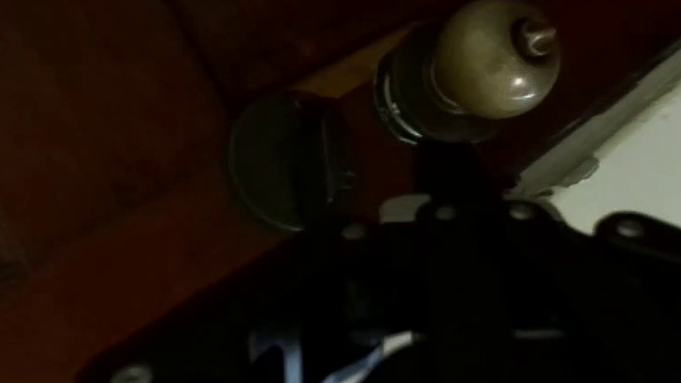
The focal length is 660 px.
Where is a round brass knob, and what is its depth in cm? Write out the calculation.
Location: (496, 52)
Edge pixels: (437, 45), (558, 71)
Span in pixels = √((558 − 437)² + (71 − 45)²) = 124 px
Physical span ≈ 5.1 cm
Distance = focal length × physical span / span in pixels = 660 × 5.1 / 124 = 27.1 cm
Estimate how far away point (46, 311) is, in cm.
23.1
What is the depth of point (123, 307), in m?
0.241
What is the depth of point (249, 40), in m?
0.318
